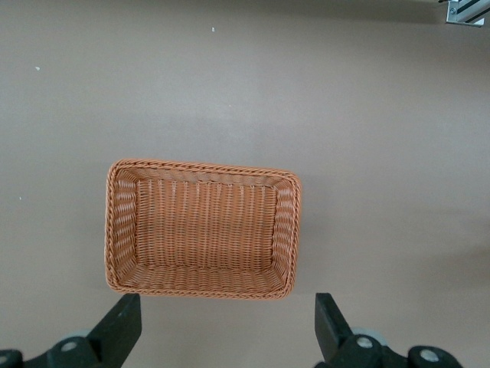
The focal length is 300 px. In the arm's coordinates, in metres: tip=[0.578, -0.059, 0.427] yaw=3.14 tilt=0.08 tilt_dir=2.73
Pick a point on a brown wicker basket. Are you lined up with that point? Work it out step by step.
Brown wicker basket: pixel (210, 230)
Spot straight below the gripper: (226, 193)
Gap right in the image ≈ -0.036 m
Gap up in the image ≈ -0.074 m
Image right, in the arm's axes = (cos(yaw), sin(yaw)) = (cos(3.14), sin(3.14)) = (-1.000, 0.002)
Image up, in the arm's axes = (-sin(yaw), cos(yaw)) = (-0.002, -1.000)
Move = gap right × image right + gap up × image up = -0.036 × (-1.000, 0.002) + (-0.074) × (-0.002, -1.000) = (0.036, 0.074) m
Target = tip + move = (0.578, -0.059) + (0.036, 0.074) = (0.614, 0.015) m
Distance to move = √(0.036² + 0.074²) = 0.082 m
Lined up (within 0.02 m)? 0.082 ≥ 0.02, so no
